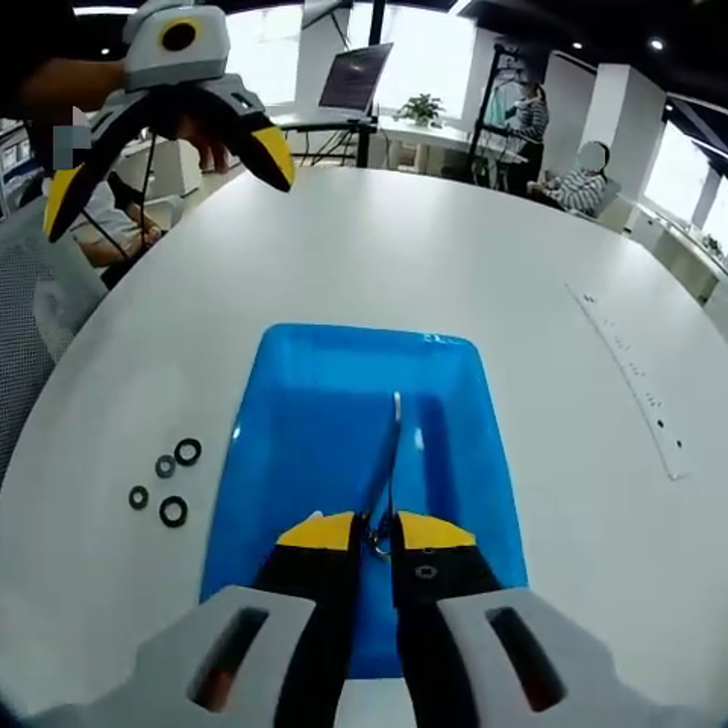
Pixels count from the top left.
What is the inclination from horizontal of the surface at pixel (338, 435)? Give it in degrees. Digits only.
1
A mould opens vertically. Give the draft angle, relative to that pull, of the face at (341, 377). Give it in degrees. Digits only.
8
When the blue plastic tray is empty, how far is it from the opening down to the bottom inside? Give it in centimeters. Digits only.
4.9
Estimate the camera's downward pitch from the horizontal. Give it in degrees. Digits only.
47
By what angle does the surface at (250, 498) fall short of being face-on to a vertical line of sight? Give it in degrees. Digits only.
86
